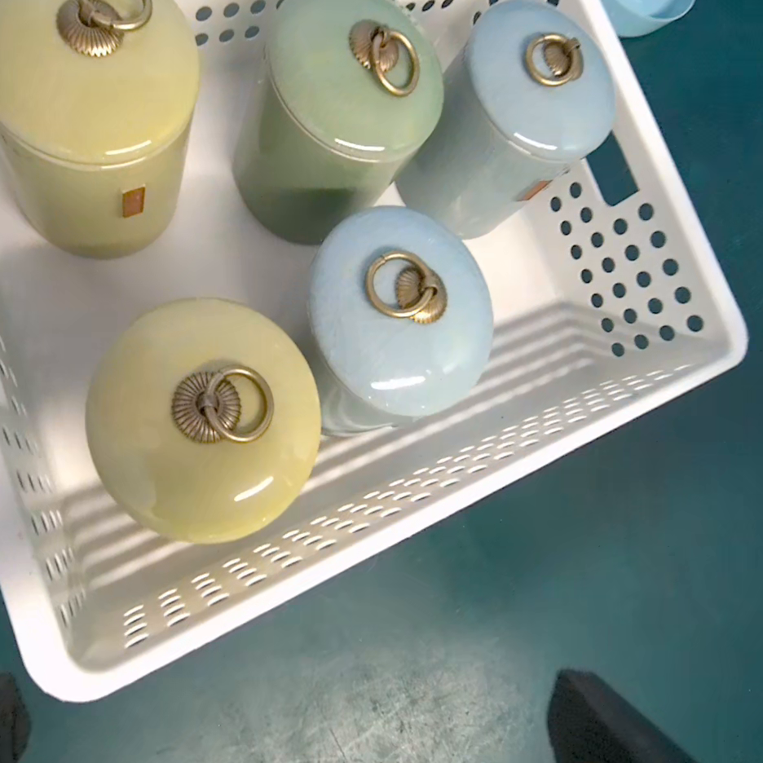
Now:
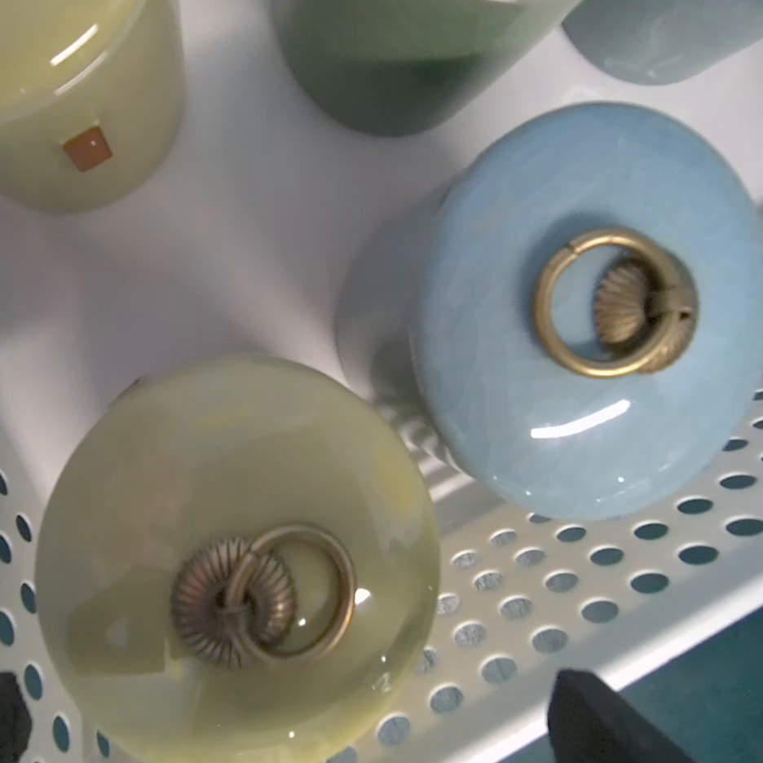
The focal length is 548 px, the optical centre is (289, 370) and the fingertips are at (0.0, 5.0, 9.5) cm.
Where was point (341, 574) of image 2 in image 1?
[266, 397]
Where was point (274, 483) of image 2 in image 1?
[230, 351]
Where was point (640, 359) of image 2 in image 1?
[418, 311]
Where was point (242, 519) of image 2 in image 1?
[212, 365]
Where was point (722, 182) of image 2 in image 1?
[456, 246]
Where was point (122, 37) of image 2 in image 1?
[167, 146]
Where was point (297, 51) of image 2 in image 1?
[248, 191]
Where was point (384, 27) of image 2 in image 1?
[297, 172]
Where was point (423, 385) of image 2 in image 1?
[312, 326]
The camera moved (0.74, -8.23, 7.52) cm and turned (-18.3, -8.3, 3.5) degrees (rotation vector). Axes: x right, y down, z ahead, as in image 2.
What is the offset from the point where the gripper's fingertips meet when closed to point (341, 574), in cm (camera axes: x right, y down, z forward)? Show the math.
Same point in image 1: (266, 397)
Lens distortion: small
With the camera's turn undone = (266, 397) rotated by (18.3, 8.3, -3.5) degrees = (343, 217)
Parallax in y = 217 - 574 = -357 px
Pixels from centre = 217 - 370 = -153 px
Depth = (focal length * move down - pixels from centre * move ahead) / parallax = (548 * (-8.23) - (-153) * 7.52) / (-357) = (-4510.04 - (-1150.56)) / (-357) = -3359.48 / (-357) = 9.4 cm
Right of the camera ~ 0.9 cm
Down from the camera ~ 3.2 cm
Offset = (right, down, depth) - fingertips = (0.9, 3.2, 9.4) - (0.0, 5.0, 9.5) = (0.9, -1.8, -0.1) cm
Between the fingers? maybe
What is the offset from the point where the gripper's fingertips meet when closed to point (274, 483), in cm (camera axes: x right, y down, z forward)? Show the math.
Same point in image 1: (230, 351)
Lens distortion: small
With the camera's turn undone = (230, 351) rotated by (18.3, 8.3, -3.5) degrees = (302, 169)
Parallax in y = 169 - 483 = -314 px
Pixels from centre = 169 - 370 = -201 px
Depth = (focal length * move down - pixels from centre * move ahead) / parallax = (548 * (-8.23) - (-201) * 7.52) / (-314) = (-4510.04 - (-1511.52)) / (-314) = -2998.52 / (-314) = 9.5 cm
Right of the camera ~ -0.3 cm
Down from the camera ~ 1.8 cm
Offset = (right, down, depth) - fingertips = (-0.3, 1.8, 9.5) - (0.0, 5.0, 9.5) = (-0.3, -3.2, 0.0) cm
Between the fingers? no
